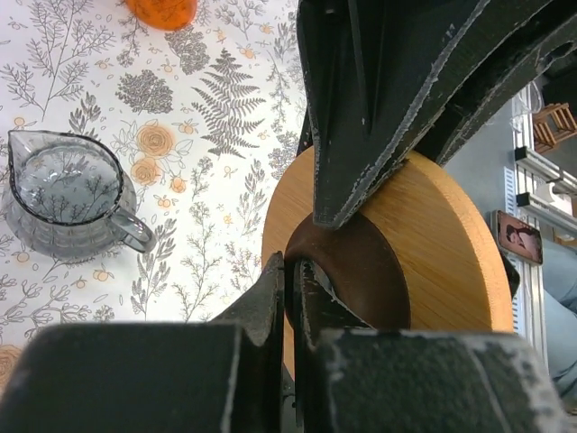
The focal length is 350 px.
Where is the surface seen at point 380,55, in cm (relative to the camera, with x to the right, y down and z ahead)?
(2.5, -4.7, 10.2)

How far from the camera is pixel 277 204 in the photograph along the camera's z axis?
0.549ft

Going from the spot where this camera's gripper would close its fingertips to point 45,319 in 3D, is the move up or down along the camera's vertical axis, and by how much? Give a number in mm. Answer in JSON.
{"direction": "down", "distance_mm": 75}

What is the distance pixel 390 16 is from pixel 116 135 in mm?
368

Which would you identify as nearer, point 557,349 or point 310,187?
point 310,187

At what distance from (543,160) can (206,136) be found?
76.8cm

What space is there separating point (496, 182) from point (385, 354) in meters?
0.822

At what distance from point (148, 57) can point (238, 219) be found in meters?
0.225

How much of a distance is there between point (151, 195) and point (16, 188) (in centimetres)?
13.9

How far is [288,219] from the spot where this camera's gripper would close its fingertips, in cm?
2.2

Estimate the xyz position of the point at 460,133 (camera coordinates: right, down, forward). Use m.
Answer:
(0.052, -0.026, 0.109)

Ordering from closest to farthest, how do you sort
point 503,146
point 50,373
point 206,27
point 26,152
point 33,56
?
point 50,373 → point 26,152 → point 33,56 → point 206,27 → point 503,146

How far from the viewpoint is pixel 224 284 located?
41.3 centimetres

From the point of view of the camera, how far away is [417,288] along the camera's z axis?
0.348ft

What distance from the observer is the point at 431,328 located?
10.3 cm

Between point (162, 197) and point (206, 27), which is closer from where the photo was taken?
point (162, 197)

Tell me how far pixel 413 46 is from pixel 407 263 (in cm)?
6.2

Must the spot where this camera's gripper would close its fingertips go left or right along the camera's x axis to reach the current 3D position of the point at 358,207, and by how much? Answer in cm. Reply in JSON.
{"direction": "right", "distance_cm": 2.4}

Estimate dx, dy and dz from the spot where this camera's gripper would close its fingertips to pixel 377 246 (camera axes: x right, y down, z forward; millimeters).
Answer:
(29, -10, -34)

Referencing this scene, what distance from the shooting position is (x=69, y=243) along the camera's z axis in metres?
0.314

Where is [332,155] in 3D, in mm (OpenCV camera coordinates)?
(13, -21, 121)

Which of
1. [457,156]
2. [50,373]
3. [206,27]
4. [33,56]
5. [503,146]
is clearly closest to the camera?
[50,373]

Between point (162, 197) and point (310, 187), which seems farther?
point (162, 197)

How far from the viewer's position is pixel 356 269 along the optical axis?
119 mm

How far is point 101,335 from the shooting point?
0.034 m

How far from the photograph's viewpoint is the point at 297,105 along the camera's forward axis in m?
0.521

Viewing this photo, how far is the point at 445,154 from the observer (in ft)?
0.377
